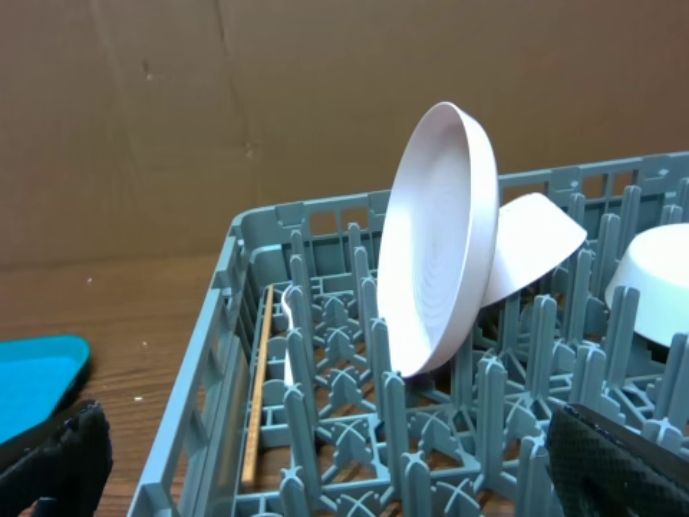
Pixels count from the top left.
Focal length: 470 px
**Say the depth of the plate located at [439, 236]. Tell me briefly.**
Relative to the camera, the plate located at [439, 236] sits at a depth of 34.1 centimetres.

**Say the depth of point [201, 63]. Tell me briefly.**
Relative to the camera, point [201, 63] sits at a depth of 53.0 centimetres.

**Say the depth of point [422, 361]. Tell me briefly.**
Relative to the camera, point [422, 361] sits at a depth of 27.7 centimetres.

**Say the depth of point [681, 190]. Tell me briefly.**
Relative to the camera, point [681, 190] sits at a depth of 46.3 centimetres.

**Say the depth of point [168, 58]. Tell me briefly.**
Relative to the camera, point [168, 58] sits at a depth of 52.8 centimetres.

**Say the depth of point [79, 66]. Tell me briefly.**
Relative to the camera, point [79, 66] sits at a depth of 53.6 centimetres.

